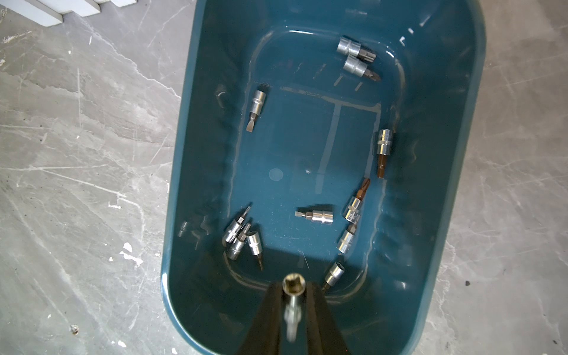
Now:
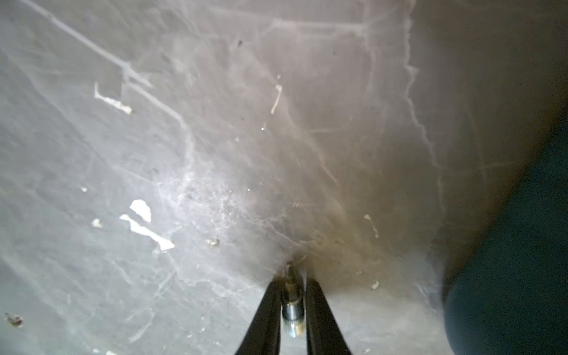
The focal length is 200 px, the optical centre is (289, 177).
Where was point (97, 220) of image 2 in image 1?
[111, 257]
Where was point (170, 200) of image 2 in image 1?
[138, 239]
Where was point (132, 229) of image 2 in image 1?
[125, 257]
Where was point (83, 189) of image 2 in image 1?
[105, 244]
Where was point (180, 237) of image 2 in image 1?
[144, 256]
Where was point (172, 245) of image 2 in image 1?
[142, 261]
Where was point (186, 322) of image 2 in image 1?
[155, 307]
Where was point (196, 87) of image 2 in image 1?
[140, 192]
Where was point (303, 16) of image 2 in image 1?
[168, 161]
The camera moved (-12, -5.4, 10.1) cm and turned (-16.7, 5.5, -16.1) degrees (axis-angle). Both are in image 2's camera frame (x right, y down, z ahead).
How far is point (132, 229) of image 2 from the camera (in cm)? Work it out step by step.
Match in image 1: (125, 257)
Lens distortion: small, but non-square pixels can throw off triangulation
Depth ~ 8.6 cm
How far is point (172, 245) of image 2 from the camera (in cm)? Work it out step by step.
Match in image 1: (142, 261)
Lens distortion: small, but non-square pixels can throw off triangulation
Depth ~ 8.9 cm
